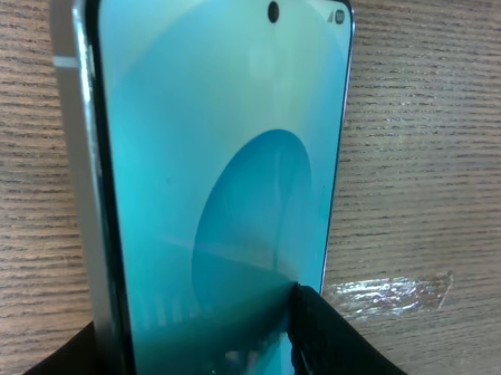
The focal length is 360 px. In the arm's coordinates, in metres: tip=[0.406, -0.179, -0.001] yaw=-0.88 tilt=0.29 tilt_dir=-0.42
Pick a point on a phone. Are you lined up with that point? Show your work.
Phone: pixel (204, 56)
Where the gripper would land: (222, 303)
Error right in the picture: about -0.007 m
Error up in the picture: about 0.062 m
Picture right, in the arm's axes = (cos(yaw), sin(yaw)) = (cos(-0.88), sin(-0.88)) = (0.637, -0.771)
Picture up, in the arm's axes = (-sin(yaw), cos(yaw)) = (0.771, 0.637)
Move = error right * picture right + error up * picture up = -0.007 * (0.637, -0.771) + 0.062 * (0.771, 0.637) = (0.043, 0.045) m
Goal = tip + move = (0.406, -0.179) + (0.043, 0.045) = (0.449, -0.134) m
Length of the move = sqrt(0.043^2 + 0.045^2) = 0.062 m
Lined up (within 0.02 m)? 0.062 >= 0.02, so no
